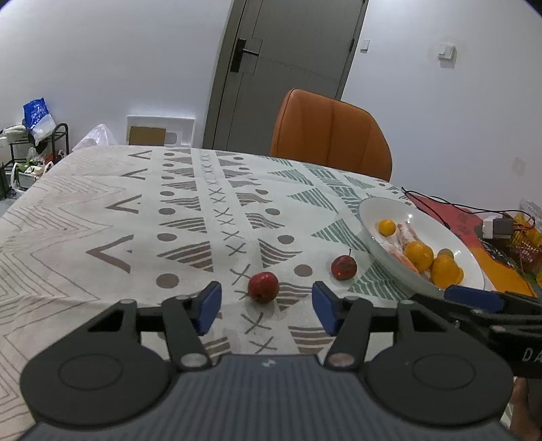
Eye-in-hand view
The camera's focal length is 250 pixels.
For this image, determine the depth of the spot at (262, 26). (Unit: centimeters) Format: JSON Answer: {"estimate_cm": 120.8}
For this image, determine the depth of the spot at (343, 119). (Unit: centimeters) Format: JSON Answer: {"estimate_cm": 76.8}
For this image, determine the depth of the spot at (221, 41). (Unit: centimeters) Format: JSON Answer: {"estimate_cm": 121.6}
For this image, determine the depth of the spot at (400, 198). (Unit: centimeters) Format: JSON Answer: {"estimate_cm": 48.3}
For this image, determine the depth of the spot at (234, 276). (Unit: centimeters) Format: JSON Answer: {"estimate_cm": 20.6}
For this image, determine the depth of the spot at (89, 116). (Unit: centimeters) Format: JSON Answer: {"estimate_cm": 123.3}
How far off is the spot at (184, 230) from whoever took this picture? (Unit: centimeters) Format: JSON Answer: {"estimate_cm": 23.6}
